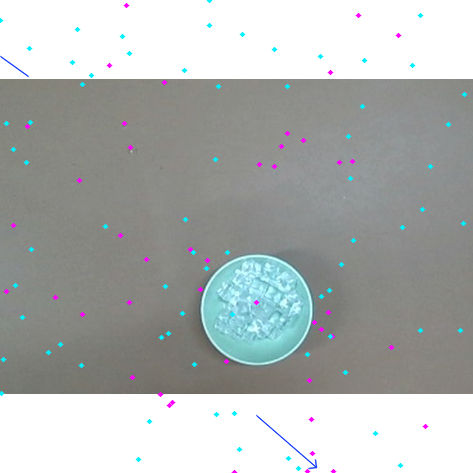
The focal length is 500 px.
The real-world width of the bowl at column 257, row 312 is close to 5.3 inches.
